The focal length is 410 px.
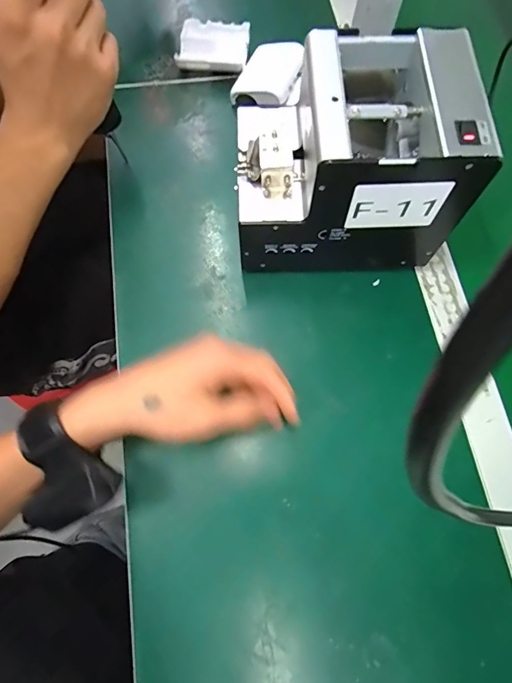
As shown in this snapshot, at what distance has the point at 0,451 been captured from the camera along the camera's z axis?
0.297m

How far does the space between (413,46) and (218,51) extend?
27.5 centimetres

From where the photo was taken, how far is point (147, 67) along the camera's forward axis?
0.486 metres

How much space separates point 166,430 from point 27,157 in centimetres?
25.3

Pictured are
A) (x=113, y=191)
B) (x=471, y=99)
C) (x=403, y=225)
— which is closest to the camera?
(x=471, y=99)

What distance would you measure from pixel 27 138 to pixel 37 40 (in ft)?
0.232

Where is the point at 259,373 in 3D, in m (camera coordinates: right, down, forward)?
(0.003, 0.025, 0.310)

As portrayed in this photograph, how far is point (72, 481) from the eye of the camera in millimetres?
275

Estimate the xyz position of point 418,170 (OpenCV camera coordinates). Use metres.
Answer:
(0.112, -0.117, 0.278)

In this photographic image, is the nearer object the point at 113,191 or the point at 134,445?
the point at 134,445

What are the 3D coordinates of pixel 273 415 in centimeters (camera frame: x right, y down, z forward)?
(1.4, 5.9, 32.0)

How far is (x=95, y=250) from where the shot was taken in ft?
1.699

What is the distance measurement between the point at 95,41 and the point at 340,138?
21.2 centimetres

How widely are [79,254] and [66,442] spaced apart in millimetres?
306

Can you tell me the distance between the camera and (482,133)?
0.275m

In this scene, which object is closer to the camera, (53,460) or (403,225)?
(53,460)

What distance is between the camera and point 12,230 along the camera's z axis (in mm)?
345

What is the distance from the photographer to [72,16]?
303mm

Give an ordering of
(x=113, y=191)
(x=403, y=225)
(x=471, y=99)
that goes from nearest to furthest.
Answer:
(x=471, y=99) → (x=403, y=225) → (x=113, y=191)

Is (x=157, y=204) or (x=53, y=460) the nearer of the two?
(x=53, y=460)

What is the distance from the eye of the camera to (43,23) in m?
0.293

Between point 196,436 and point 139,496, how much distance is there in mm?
93

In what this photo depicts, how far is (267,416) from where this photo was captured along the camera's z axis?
12.51 inches
